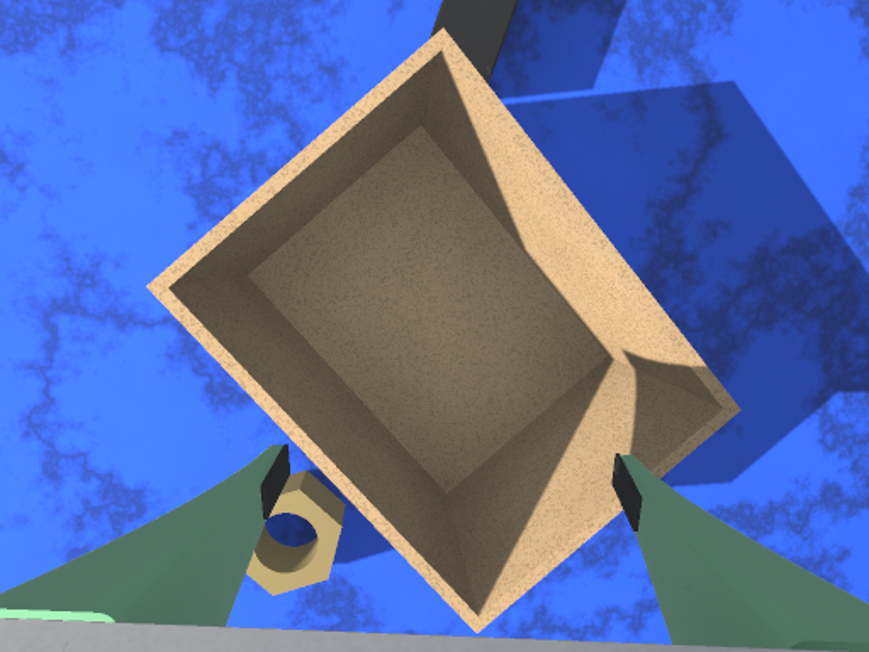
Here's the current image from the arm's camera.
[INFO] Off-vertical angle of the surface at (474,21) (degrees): 90°
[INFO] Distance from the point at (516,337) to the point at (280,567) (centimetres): 13 centimetres
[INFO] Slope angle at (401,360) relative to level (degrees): 0°
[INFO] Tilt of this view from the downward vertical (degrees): 9°
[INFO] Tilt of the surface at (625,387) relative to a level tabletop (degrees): 90°
